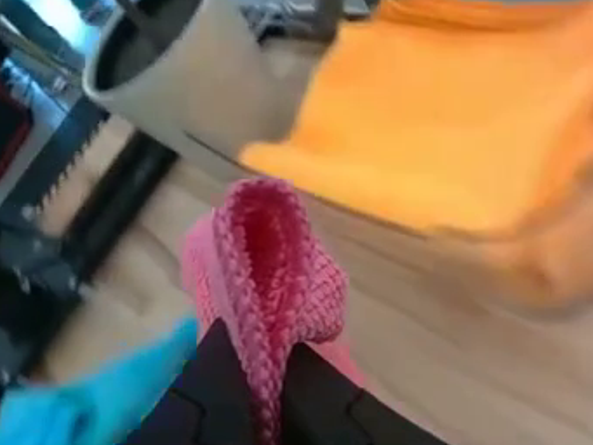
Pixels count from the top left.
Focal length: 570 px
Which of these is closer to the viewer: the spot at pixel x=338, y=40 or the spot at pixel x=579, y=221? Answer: the spot at pixel x=579, y=221
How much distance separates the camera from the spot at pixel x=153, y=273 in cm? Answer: 47.3cm
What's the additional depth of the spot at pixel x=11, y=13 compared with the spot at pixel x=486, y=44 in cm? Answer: 42.9cm
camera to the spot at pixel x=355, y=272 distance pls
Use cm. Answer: 37.1cm
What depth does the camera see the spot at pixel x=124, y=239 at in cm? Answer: 52.3cm
